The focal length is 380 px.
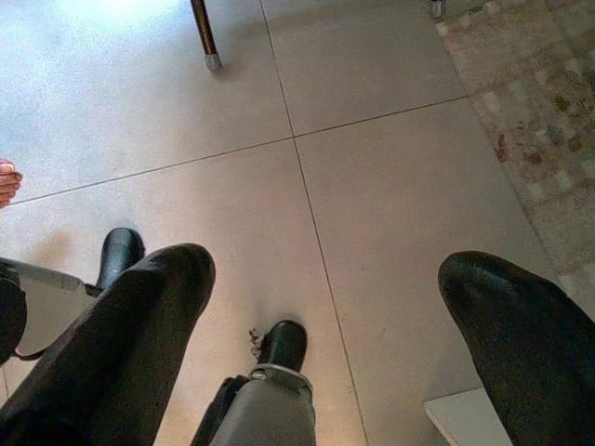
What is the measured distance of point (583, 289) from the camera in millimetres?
632

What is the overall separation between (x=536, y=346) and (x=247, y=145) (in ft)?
2.034

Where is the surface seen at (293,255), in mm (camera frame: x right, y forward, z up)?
(-8, 635, -59)

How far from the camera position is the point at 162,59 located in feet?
2.204

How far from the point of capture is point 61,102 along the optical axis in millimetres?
669

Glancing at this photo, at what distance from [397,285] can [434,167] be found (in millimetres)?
215

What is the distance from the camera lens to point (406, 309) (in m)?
0.627

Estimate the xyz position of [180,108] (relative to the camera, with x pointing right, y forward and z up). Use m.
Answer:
(-0.208, 0.662, 0.199)

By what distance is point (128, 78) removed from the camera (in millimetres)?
670

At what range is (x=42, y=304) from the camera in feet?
1.083

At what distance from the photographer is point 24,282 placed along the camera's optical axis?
314 millimetres

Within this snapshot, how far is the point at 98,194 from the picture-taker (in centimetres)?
64.8

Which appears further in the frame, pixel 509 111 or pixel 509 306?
pixel 509 111

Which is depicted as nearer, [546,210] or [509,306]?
[509,306]

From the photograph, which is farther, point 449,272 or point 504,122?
point 504,122

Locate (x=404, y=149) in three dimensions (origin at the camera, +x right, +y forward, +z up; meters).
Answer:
(0.187, 0.653, 0.125)

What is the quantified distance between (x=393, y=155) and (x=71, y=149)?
0.569 metres

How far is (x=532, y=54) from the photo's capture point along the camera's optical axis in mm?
669

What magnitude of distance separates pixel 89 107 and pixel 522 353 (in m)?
0.761

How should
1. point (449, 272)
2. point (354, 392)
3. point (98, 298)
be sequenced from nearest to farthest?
point (98, 298), point (449, 272), point (354, 392)

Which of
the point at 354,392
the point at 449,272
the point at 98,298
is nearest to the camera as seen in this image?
the point at 98,298

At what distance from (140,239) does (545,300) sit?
0.648 meters

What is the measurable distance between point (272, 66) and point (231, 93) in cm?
8.8
